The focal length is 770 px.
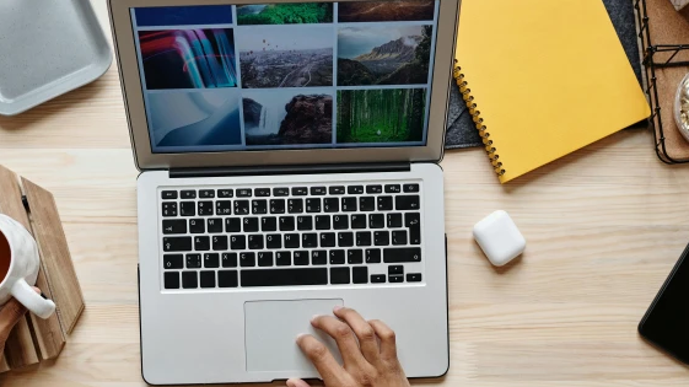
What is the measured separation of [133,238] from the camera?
86 cm

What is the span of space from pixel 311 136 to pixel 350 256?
135 mm

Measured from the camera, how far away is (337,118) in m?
0.78

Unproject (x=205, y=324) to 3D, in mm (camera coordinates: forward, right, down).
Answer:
(816, -148, 140)

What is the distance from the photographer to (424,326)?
32.7 inches

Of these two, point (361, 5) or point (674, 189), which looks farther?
point (674, 189)

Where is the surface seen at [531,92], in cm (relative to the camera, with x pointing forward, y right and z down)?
(89, 21, -12)

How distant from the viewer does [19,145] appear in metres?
0.86

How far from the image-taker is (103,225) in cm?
85

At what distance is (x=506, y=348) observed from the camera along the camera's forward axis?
2.83 ft

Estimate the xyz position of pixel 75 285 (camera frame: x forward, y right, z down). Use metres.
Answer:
(0.83, -0.30, 0.10)

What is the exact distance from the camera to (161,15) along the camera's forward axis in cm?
67

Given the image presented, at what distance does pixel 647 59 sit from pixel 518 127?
0.56 feet

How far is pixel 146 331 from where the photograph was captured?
0.81 m

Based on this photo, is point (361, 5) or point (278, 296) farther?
point (278, 296)

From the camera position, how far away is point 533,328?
87cm

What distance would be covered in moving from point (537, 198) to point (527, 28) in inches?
7.8

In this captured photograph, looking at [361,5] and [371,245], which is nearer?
[361,5]

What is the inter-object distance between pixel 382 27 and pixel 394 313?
0.31 meters

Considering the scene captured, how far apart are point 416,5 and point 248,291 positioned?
0.35 meters

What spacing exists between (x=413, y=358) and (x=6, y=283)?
0.42 m
